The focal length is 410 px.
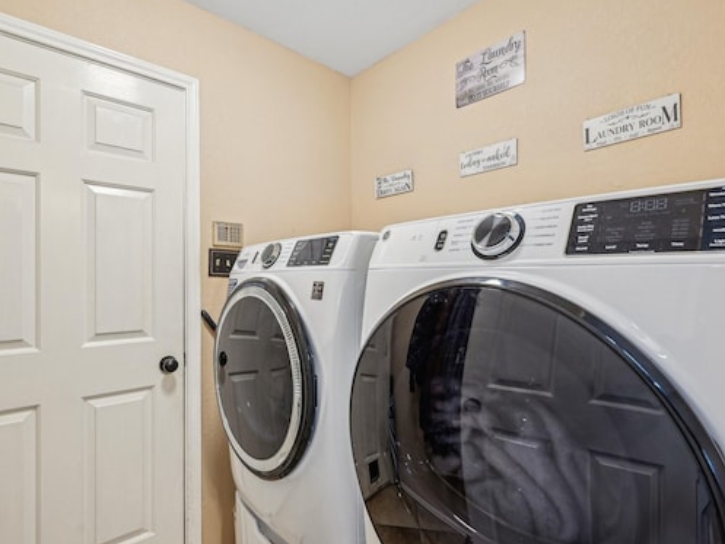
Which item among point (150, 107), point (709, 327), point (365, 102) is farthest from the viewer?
point (365, 102)

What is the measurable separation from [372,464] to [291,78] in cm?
171

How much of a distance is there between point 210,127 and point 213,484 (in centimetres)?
141

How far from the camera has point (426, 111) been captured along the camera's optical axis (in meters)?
1.81

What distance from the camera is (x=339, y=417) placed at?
100 cm

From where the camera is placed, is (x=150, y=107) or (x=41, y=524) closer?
(x=41, y=524)

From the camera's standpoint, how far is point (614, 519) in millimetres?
589

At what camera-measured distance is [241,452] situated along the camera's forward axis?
1.28 metres

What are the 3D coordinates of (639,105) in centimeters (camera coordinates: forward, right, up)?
(123, 80, 48)

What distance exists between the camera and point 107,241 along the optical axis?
136 centimetres

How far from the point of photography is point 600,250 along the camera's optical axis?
63 centimetres

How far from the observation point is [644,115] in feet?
4.03

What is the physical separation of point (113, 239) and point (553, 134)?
152cm

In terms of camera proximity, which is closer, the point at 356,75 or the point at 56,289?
the point at 56,289

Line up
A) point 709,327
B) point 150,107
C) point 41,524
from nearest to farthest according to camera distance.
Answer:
point 709,327
point 41,524
point 150,107

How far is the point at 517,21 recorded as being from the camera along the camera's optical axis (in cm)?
150

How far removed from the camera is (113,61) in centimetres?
138

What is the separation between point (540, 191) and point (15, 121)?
1666 millimetres

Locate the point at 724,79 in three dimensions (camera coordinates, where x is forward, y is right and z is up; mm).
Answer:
(1113, 937, 500)

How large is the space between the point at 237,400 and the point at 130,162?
0.90m

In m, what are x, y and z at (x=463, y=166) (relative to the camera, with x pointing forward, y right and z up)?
(1.67, 0.40, 0.42)

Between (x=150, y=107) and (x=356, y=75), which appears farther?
(x=356, y=75)

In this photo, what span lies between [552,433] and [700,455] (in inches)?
6.9
